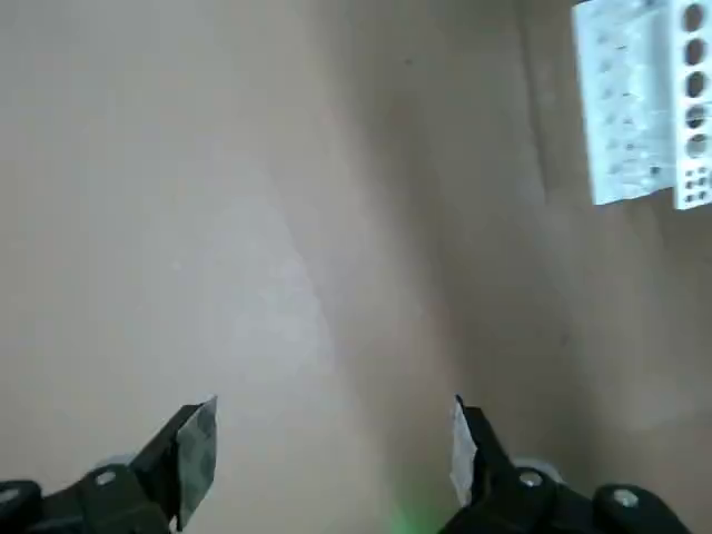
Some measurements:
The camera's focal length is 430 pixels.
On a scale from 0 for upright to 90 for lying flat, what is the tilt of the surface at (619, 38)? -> About 82 deg.
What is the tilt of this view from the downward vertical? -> About 15 deg.
